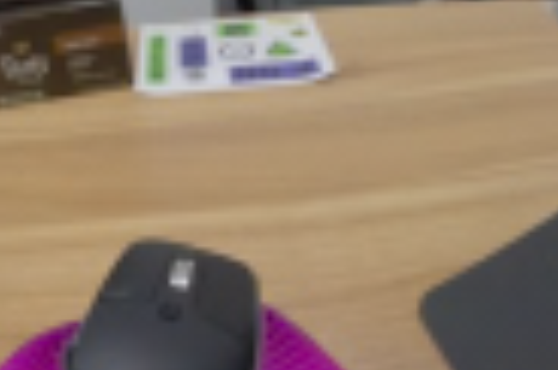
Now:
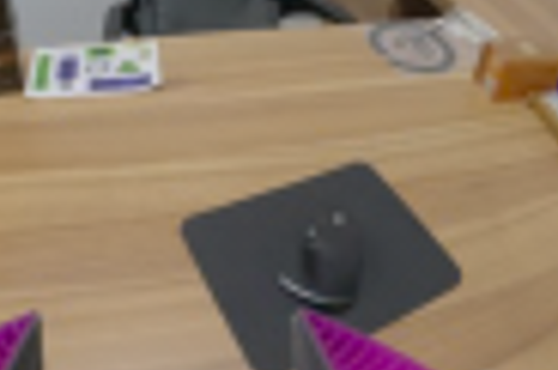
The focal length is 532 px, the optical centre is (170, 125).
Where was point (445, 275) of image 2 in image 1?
out of view
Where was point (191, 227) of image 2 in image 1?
[432, 305]
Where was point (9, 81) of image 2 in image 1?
[111, 70]
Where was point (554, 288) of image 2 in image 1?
out of view
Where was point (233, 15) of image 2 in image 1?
out of view
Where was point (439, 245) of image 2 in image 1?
out of view
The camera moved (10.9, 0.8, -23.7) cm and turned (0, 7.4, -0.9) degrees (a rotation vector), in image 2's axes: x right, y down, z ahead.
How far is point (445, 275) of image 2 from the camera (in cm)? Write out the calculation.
Match in image 1: out of view, so can't triangulate
Depth by eye ≈ 49.0 cm
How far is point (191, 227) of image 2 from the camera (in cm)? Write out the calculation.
Match in image 1: (432, 305)
Lens distortion: too large to triangulate
Depth by eye ≈ 55.9 cm
